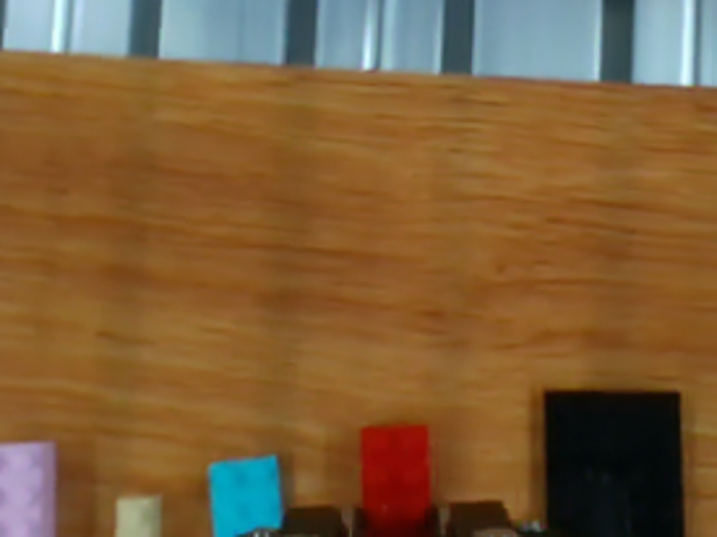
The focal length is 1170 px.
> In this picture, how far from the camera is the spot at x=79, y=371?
0.30 m
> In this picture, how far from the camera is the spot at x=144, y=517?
0.28 m
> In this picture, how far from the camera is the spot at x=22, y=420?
0.30 m
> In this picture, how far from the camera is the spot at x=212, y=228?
0.30 m
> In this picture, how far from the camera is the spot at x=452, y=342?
0.29 m
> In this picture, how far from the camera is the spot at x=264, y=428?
0.29 m
